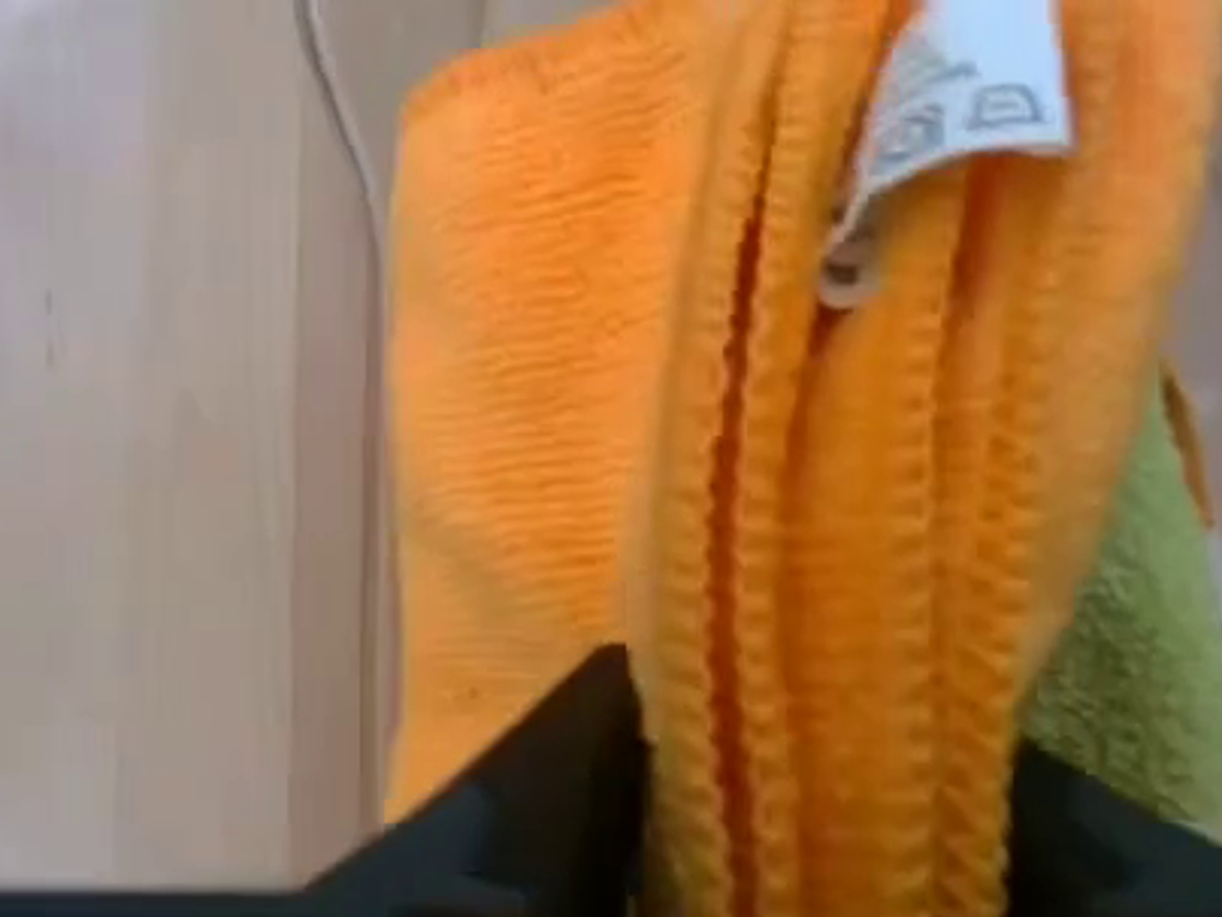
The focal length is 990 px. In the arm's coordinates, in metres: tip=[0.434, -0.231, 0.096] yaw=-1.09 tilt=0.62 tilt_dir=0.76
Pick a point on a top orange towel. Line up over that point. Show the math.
Top orange towel: pixel (824, 455)
Spot straight below the gripper: (726, 714)
Offset right in the image ~ 0.012 m
Offset up in the image ~ 0.020 m
Image right, in the arm's axes = (cos(yaw), sin(yaw)) = (cos(-1.09), sin(-1.09)) = (0.462, -0.887)
Image up, in the arm's axes = (-sin(yaw), cos(yaw)) = (0.887, 0.462)
Move = offset right * image right + offset up * image up = 0.012 * (0.462, -0.887) + 0.020 * (0.887, 0.462) = (0.023, -0.001) m
Goal = tip + move = (0.434, -0.231) + (0.023, -0.001) = (0.457, -0.232) m
Length of the move = sqrt(0.023**2 + (-0.001)**2) = 0.023 m
Lined up already (within 0.02 m)? 0.023 >= 0.02, so no
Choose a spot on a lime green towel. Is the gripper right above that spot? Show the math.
Lime green towel: pixel (1144, 655)
Spot straight below the gripper: (726, 714)
Offset right in the image ~ 0.043 m
Offset up in the image ~ 0.006 m
Image right, in the arm's axes = (cos(yaw), sin(yaw)) = (cos(-1.09), sin(-1.09)) = (0.462, -0.887)
Image up, in the arm's axes = (-sin(yaw), cos(yaw)) = (0.887, 0.462)
Move = offset right * image right + offset up * image up = 0.043 * (0.462, -0.887) + 0.006 * (0.887, 0.462) = (0.025, -0.035) m
Goal = tip + move = (0.434, -0.231) + (0.025, -0.035) = (0.459, -0.266) m
Length of the move = sqrt(0.025**2 + (-0.035)**2) = 0.043 m
Lined up (within 0.02 m)? 0.043 >= 0.02, so no
